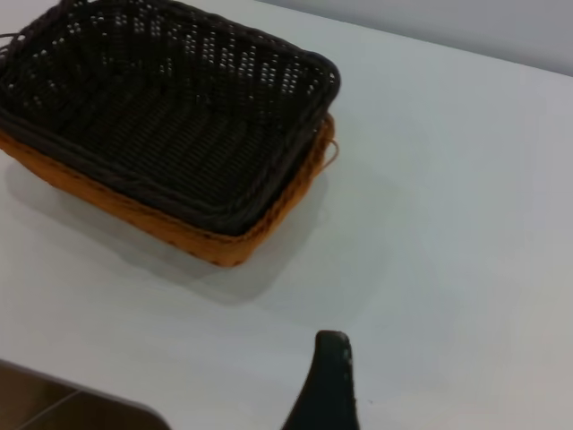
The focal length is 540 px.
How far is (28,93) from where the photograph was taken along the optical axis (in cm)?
55.2

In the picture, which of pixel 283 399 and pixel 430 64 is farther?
pixel 430 64

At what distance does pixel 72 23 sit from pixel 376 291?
0.42 meters

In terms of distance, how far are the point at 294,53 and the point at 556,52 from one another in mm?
439

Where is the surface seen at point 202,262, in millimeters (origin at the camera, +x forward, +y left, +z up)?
(543, 79, -43)

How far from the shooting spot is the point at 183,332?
502 mm

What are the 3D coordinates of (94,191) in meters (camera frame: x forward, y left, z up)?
(0.486, 0.166, 0.025)

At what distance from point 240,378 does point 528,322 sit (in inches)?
10.96

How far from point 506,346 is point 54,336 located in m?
0.41

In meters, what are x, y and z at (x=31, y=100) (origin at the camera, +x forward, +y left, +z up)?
(0.559, 0.254, 0.121)

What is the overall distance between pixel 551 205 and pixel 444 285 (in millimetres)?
170

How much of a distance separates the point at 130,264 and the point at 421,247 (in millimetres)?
296

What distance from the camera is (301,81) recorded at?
1.711 ft

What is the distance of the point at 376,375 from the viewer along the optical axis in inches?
19.20

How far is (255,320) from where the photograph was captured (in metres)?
0.51

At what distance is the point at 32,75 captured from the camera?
1.816 ft

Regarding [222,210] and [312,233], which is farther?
[312,233]

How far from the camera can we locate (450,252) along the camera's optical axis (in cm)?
56.5

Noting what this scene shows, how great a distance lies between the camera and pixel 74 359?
484 mm

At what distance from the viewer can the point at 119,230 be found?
1.836 feet

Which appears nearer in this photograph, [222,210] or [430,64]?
[222,210]
